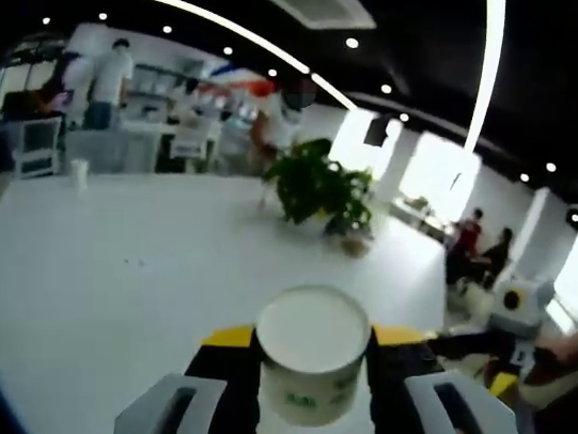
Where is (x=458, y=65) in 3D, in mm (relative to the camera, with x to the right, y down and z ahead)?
(2161, -2067, 1859)

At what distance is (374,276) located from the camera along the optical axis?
27.09 inches

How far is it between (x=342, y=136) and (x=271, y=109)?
4258 mm

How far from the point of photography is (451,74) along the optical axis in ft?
7.05

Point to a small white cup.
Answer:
[79,172]

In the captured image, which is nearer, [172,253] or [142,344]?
[142,344]

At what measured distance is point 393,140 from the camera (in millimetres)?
4696

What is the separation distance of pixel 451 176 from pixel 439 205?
2.367ft

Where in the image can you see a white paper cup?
(311, 359)

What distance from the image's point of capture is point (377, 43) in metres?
2.38

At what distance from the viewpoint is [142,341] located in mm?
244

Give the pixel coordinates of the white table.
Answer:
(103,287)

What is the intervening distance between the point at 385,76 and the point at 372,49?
84.6cm

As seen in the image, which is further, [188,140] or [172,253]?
[188,140]

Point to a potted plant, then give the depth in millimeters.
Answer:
(322, 185), 668 millimeters

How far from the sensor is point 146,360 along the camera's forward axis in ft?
0.72

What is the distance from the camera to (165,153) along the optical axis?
7.759ft

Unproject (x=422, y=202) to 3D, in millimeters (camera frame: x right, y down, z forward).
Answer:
(2511, -301, 3771)

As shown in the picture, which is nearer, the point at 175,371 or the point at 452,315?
the point at 175,371

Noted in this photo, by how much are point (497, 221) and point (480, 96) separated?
3.17 meters

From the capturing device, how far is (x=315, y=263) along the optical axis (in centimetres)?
64.6
